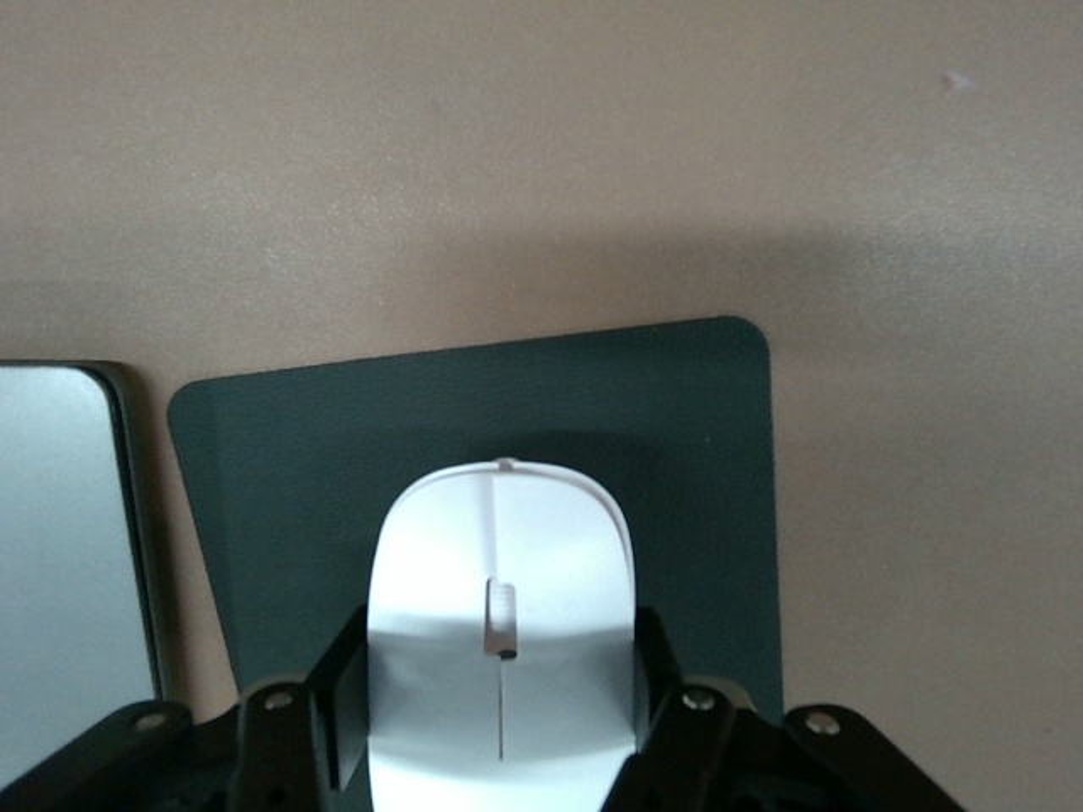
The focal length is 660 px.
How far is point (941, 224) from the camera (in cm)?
16.9
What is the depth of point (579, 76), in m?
0.16
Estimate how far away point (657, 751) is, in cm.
9.4
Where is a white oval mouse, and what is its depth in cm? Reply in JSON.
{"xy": [501, 591], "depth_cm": 13.0}
